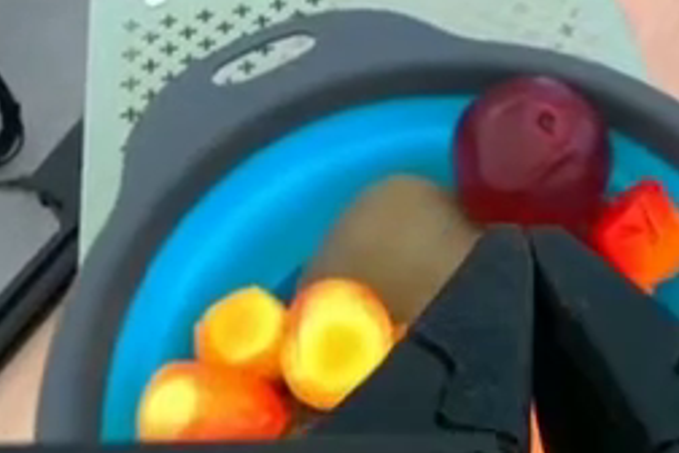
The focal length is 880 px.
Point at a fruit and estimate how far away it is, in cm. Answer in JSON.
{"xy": [529, 130], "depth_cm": 23.8}
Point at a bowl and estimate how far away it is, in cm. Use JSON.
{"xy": [260, 149], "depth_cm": 26.2}
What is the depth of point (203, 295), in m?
0.25
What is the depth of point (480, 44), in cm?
26.9
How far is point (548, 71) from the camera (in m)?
0.26
